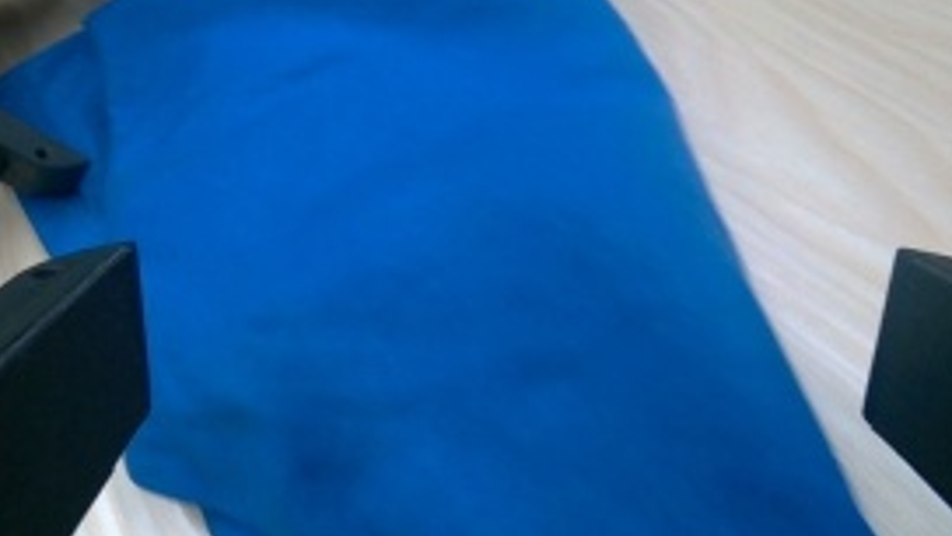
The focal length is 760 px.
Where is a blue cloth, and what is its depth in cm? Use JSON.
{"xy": [484, 432], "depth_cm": 15.5}
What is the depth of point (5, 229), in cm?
21.9
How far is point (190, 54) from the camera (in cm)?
23.3
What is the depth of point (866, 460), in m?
0.144
